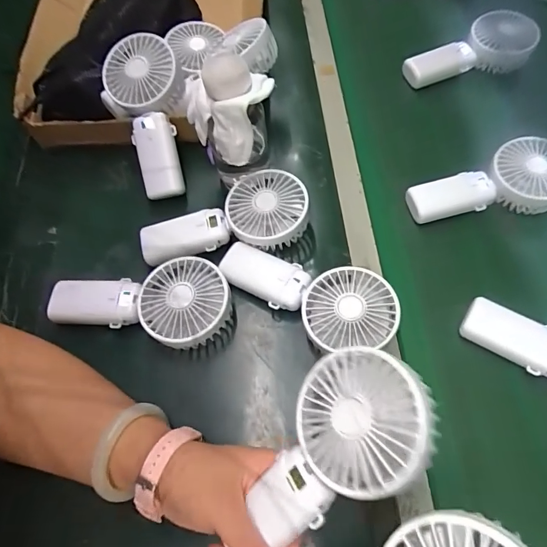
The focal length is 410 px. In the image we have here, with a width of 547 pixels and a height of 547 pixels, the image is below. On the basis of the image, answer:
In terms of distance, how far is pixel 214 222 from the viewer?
446 millimetres

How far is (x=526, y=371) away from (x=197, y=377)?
12.91 inches

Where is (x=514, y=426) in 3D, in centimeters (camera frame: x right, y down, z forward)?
(24.0, 15.2, 41.1)

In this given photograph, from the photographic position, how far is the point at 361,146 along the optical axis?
3.258ft

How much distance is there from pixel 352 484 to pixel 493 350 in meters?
0.23

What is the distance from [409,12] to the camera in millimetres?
731

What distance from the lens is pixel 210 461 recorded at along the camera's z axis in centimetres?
31.2

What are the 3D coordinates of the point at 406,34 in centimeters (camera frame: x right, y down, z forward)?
(24.7, -44.4, 77.0)

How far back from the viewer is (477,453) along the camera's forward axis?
42.3 cm

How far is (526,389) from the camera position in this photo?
40.7 cm

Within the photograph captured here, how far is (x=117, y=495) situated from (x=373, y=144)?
88.0 centimetres

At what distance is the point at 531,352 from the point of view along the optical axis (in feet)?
1.28

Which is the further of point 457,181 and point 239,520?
point 457,181

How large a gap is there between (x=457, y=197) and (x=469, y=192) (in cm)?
1.5

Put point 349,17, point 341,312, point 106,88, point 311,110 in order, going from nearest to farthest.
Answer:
point 341,312 < point 106,88 < point 311,110 < point 349,17

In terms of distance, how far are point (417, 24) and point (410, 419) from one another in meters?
0.76

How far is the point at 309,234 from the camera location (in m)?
0.48

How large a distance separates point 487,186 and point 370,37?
1.620 ft

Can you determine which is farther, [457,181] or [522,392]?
[457,181]

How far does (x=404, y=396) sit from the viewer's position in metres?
0.24

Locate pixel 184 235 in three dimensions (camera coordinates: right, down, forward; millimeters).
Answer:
(-95, -41, 446)

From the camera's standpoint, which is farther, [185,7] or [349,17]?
[349,17]

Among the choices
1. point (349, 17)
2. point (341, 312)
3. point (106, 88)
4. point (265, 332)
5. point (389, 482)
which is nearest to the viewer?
point (389, 482)
